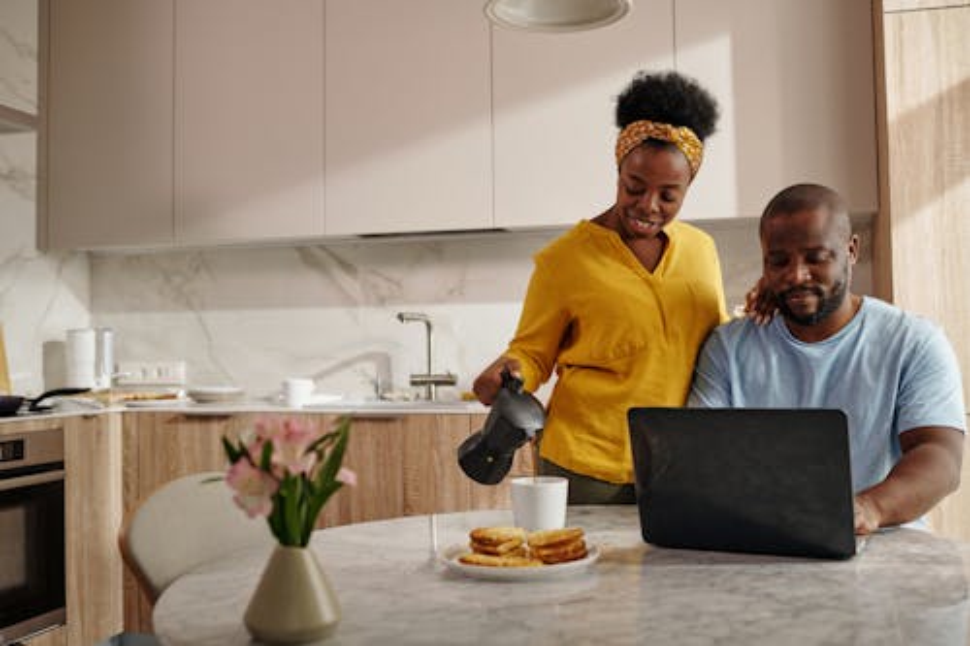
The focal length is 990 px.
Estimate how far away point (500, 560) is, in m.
1.227
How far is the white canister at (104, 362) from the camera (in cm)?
410.5
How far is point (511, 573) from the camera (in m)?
1.200
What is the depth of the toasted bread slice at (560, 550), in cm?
124.3
